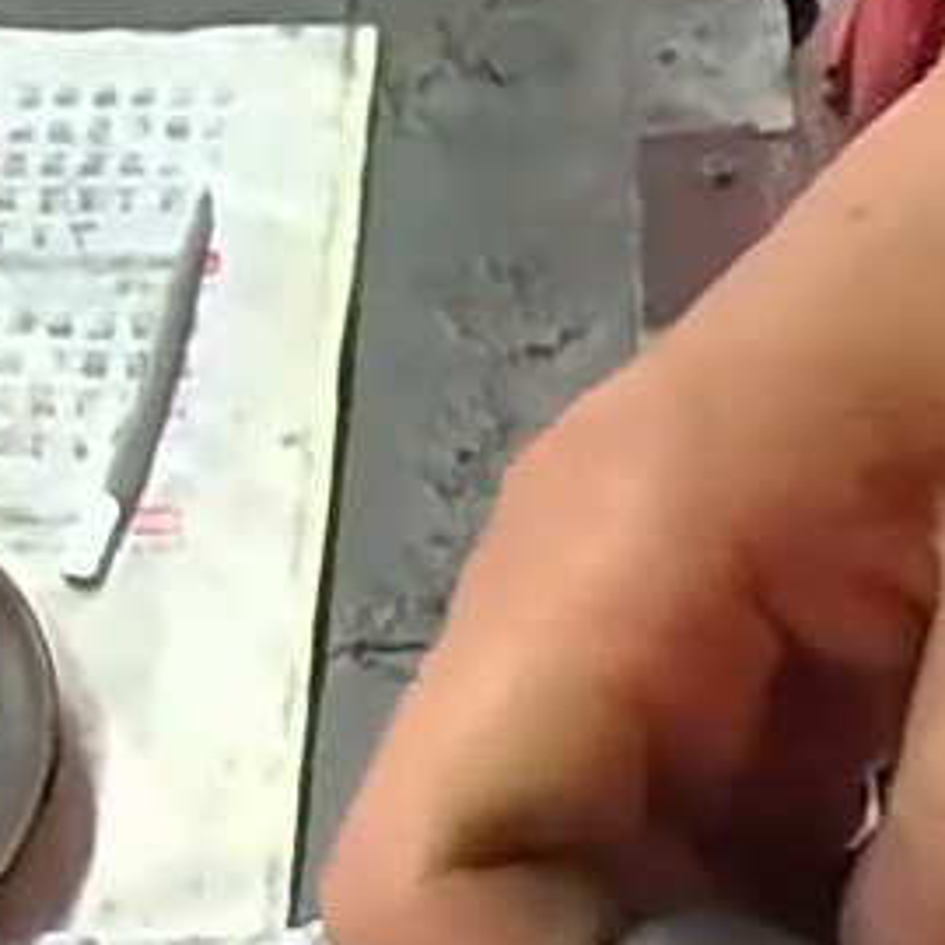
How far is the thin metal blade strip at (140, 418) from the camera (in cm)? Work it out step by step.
Opposite edges: (213, 206), (78, 591)
True size ≈ 8.3 cm
Size in pixels = √((213 − 78)² + (591 − 206)²) = 408 px
Focal length ≈ 2110 px
Depth = focal length × true size / size in pixels = 2110 × 8.3 / 408 = 42.9 cm
